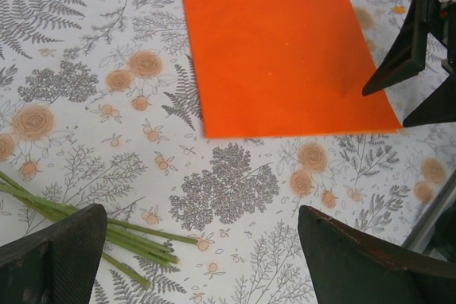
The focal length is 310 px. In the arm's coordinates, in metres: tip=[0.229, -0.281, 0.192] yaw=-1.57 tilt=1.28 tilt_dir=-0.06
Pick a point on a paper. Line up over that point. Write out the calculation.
Paper: pixel (283, 63)
Going straight down, the gripper lands at: (166, 259)
Offset right in the picture ≈ 0.149 m
Offset up in the picture ≈ 0.266 m
Picture right, in the arm's axes = (cos(yaw), sin(yaw)) = (cos(-1.57), sin(-1.57)) = (0.001, -1.000)
Picture up, in the arm's axes = (-sin(yaw), cos(yaw)) = (1.000, 0.001)
Move = offset right · picture right + offset up · picture up = 0.149 · (0.001, -1.000) + 0.266 · (1.000, 0.001) = (0.266, -0.149) m
New position = tip + move = (0.229, -0.281) + (0.266, -0.149) = (0.495, -0.430) m
Distance to move = √(0.266² + (-0.149)²) = 0.305 m
Already lined up (within 0.02 m)? 0.305 ≥ 0.02, so no
